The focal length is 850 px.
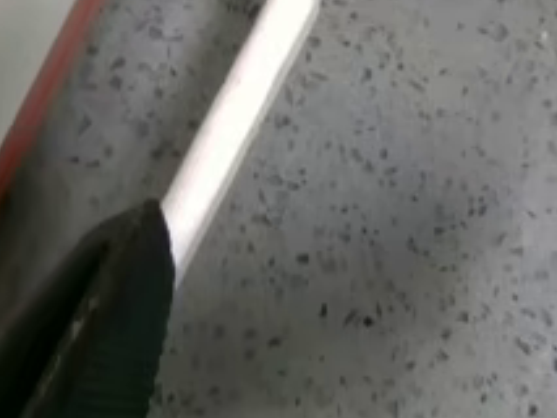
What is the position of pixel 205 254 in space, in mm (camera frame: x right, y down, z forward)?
(-18, 12, 222)

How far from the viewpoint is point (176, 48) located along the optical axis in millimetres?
226

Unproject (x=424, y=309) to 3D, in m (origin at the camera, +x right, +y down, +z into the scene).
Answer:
(0.038, 0.026, 0.216)

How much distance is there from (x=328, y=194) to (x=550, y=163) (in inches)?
2.31

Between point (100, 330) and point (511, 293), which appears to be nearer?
point (100, 330)

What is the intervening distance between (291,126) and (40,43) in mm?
62

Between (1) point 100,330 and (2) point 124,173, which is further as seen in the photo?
(2) point 124,173

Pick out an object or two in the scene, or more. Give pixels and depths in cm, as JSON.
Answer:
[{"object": "handle", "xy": [254, 66], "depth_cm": 17.9}]

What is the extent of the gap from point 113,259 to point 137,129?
117 millimetres

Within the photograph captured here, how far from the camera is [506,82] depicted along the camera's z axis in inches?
8.53

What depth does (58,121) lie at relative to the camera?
228mm

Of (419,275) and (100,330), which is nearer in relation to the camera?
(100,330)

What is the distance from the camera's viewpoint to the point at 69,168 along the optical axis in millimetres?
227

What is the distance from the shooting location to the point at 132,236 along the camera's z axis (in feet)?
0.38

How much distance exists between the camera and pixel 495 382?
0.699ft

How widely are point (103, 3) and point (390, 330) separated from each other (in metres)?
0.11

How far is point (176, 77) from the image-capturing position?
0.23 metres

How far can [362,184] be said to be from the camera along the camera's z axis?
0.719ft
